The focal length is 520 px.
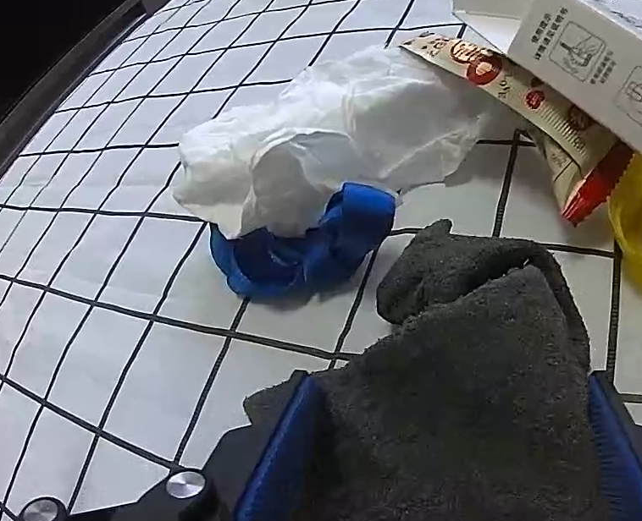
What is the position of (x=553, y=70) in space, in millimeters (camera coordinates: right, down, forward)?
(58, -50, 118)

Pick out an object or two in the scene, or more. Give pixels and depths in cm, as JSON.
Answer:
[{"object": "dark grey cloth", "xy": [463, 449], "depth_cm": 9.3}, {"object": "snack wrapper", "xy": [531, 94], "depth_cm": 13.0}, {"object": "crumpled white tissue", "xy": [345, 128], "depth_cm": 15.6}, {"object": "blue rag", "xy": [311, 242], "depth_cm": 15.5}]

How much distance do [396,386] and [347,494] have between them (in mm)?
25

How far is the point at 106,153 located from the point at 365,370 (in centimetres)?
23.5

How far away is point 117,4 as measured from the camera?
697 millimetres

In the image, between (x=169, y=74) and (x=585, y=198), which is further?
(x=169, y=74)

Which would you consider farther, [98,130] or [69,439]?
[98,130]

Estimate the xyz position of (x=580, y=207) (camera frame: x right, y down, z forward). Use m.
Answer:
(0.070, -0.015, 0.129)

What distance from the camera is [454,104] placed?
0.510 ft

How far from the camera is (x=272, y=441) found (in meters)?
0.091

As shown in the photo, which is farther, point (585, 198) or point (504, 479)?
point (585, 198)

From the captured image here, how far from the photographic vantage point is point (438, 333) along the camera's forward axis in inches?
3.95

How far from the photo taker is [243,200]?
0.536 feet

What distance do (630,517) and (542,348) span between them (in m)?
0.038

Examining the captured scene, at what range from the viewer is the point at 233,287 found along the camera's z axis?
173mm

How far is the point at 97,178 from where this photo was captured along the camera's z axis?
0.870ft

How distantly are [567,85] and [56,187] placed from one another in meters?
0.276

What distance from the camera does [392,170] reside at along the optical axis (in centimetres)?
16.4
